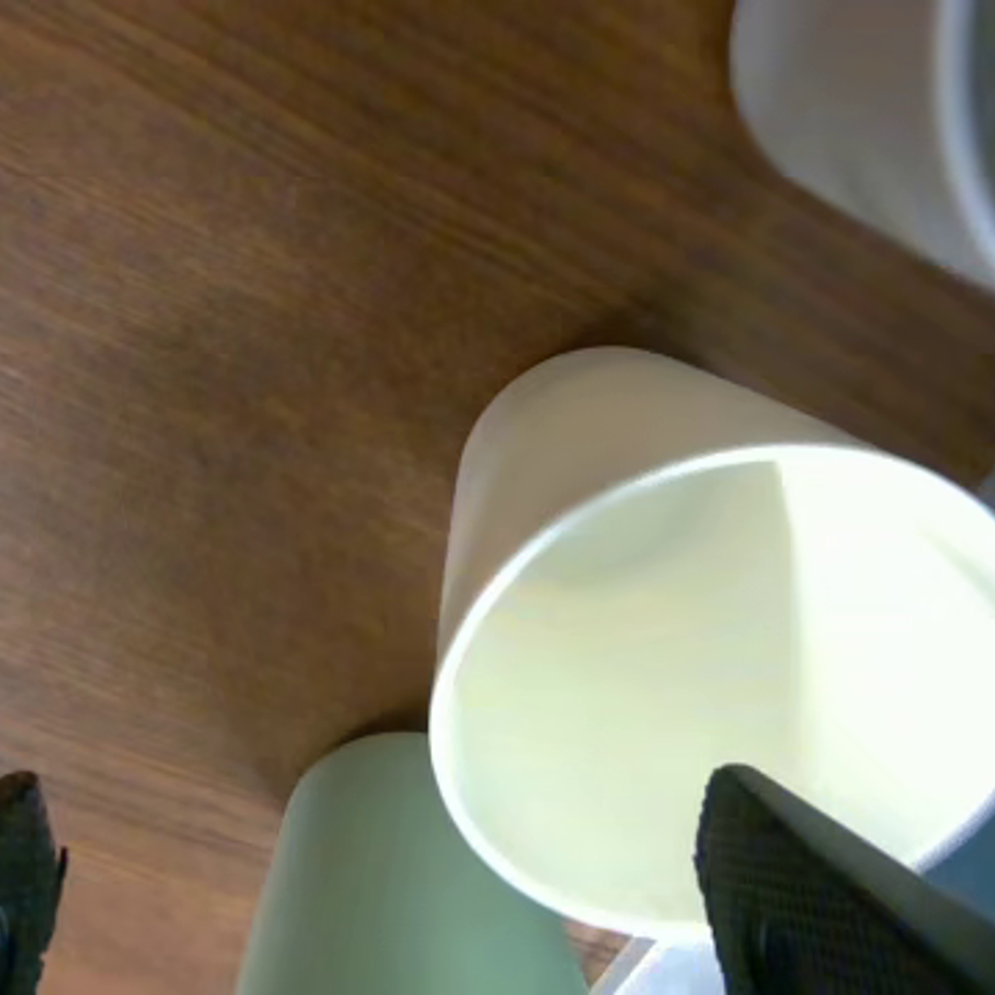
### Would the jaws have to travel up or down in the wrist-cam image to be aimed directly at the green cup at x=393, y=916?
Down.

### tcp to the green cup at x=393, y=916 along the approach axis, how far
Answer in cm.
Around 4.2 centimeters.

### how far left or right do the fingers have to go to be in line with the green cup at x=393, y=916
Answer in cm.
Right 0.2 centimeters.

